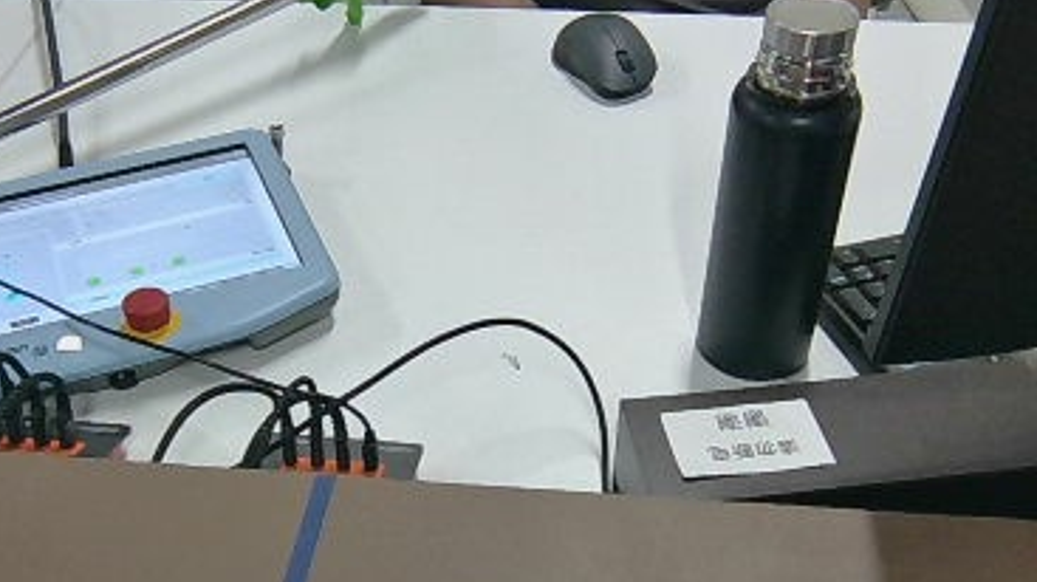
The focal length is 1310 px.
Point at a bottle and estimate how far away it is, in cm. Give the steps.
Location: (795, 108)
Edges: (721, 172), (839, 198)
Size in the image = √((839 − 721)² + (198 − 172)²) = 121 px
Physical size ≈ 6.6 cm
Distance from the camera = focal length × physical size ÷ size in the image = 1310 × 6.6 ÷ 121 = 71.5 cm
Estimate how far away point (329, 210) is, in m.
0.951
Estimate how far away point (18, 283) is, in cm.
84.6
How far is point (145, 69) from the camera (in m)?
0.992
